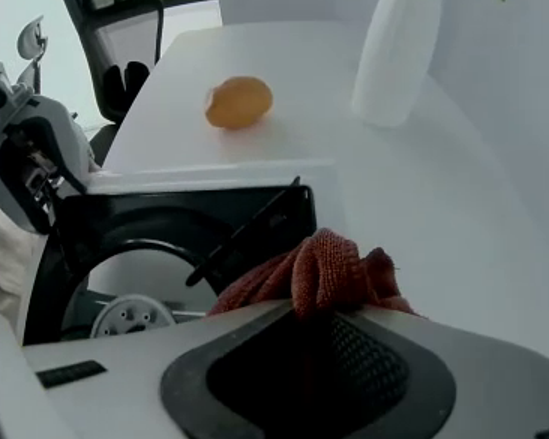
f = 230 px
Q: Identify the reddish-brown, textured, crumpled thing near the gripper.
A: It's a piece of cloth, likely a towel.
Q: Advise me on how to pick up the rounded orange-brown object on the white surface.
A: Grip it gently around its middle, since it could roll away or be damaged if squeezed hard.
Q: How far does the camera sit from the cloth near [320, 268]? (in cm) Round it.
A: By my estimate, the cloth near [320, 268] is 10cm from the camera.
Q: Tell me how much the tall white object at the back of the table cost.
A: I can't tell what it cost from a photo.
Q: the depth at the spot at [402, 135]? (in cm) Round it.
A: Along the camera's viewing axis, the spot at [402, 135] is 28cm out.
